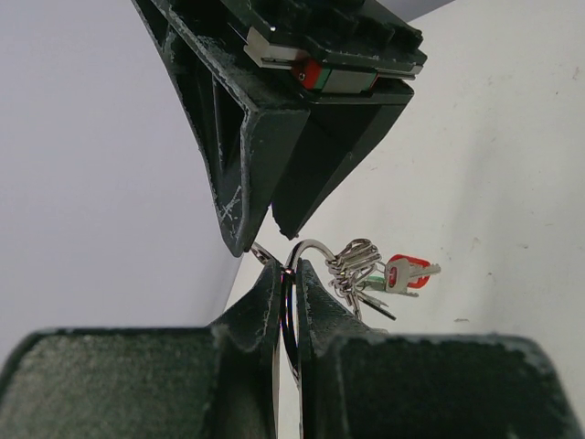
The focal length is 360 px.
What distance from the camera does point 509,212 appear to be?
38.0 centimetres

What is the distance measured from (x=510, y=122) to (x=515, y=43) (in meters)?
0.121

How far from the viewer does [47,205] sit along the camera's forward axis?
565 millimetres

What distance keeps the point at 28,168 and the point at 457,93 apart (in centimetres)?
64.7

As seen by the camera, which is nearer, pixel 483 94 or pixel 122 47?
pixel 483 94

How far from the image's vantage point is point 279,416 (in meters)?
0.069

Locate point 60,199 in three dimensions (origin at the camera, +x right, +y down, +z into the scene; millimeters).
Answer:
(-377, -38, 577)

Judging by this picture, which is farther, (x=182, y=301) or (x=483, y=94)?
(x=182, y=301)

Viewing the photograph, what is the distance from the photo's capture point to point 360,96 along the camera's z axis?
120mm

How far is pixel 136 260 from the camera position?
2.130 feet

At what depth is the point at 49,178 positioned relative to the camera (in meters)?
0.567

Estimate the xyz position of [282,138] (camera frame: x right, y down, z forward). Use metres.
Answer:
(-0.003, -0.026, 0.111)

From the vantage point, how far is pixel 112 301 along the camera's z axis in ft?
2.055

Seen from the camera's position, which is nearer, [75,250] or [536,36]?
[536,36]

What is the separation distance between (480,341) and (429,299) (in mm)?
408

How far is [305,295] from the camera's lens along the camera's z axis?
0.332 ft

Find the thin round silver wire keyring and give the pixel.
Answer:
(289, 315)

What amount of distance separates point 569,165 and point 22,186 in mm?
718
